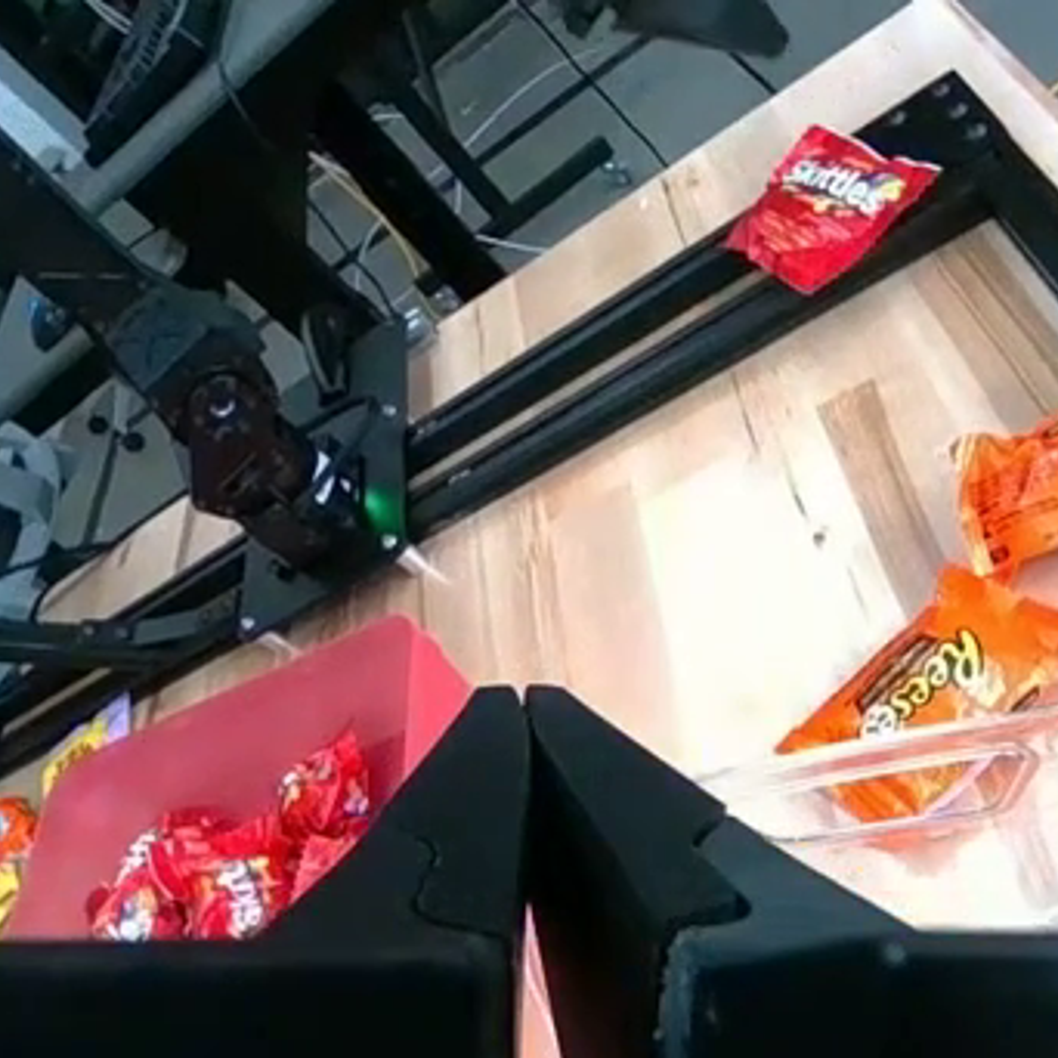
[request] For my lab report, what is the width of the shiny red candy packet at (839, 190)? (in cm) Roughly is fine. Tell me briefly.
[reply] Roughly 7 cm.
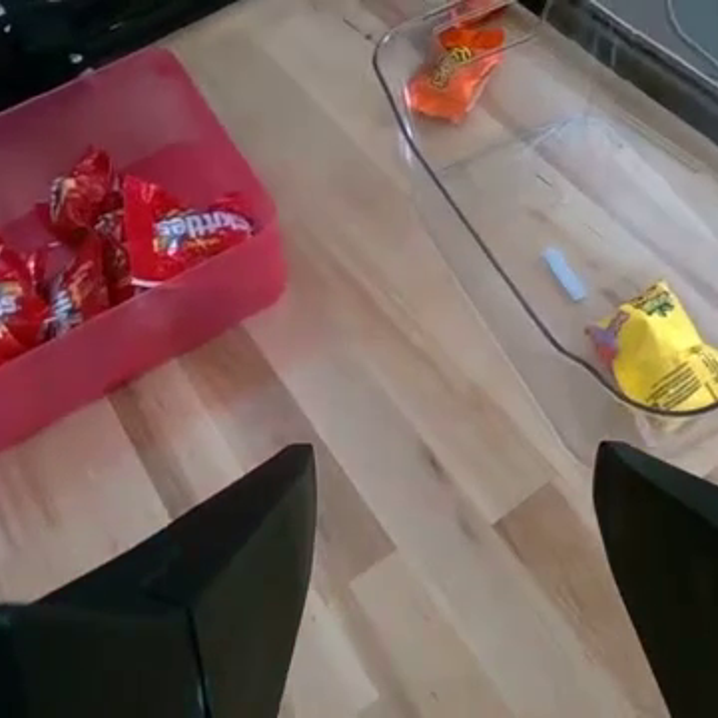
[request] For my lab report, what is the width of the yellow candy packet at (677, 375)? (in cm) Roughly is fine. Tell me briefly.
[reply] Roughly 5 cm.
